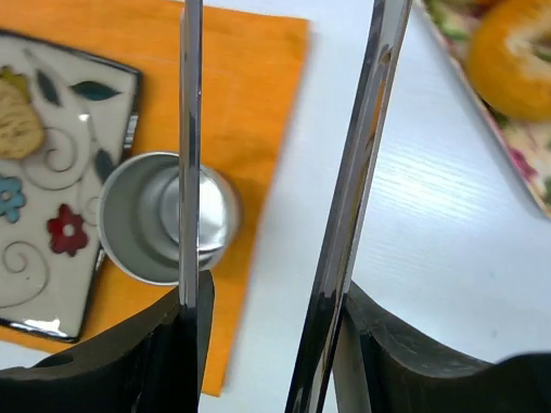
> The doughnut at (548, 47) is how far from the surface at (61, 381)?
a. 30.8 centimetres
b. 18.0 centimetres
a.
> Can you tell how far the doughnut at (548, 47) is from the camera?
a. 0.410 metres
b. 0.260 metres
b.
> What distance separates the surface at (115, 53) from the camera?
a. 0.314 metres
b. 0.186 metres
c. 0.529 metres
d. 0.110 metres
a.
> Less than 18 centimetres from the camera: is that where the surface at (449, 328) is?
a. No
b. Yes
a.
